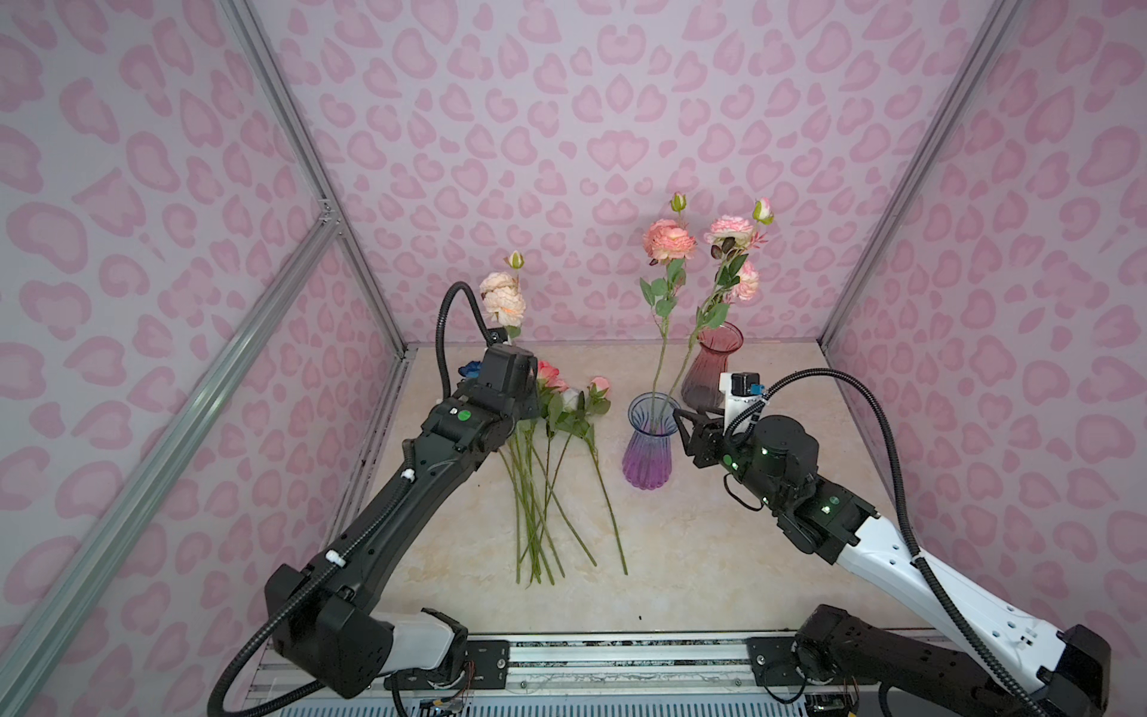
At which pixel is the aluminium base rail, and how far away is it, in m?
(566, 667), 0.764 m
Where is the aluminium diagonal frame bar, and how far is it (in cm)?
(187, 429), 58.9 cm
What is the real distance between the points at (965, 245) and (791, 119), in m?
0.392
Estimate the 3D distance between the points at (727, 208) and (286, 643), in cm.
102.1
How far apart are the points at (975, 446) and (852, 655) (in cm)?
47.2
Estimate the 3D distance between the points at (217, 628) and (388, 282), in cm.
75.7
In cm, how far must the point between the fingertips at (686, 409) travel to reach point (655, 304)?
18.8
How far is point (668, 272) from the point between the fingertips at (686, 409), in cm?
23.4
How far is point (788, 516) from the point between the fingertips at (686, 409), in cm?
23.7
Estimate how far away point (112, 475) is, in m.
0.538
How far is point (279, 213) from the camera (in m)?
0.815
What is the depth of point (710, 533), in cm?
89.5
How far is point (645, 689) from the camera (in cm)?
72.7
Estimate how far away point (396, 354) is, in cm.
126.6
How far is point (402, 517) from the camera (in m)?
0.450
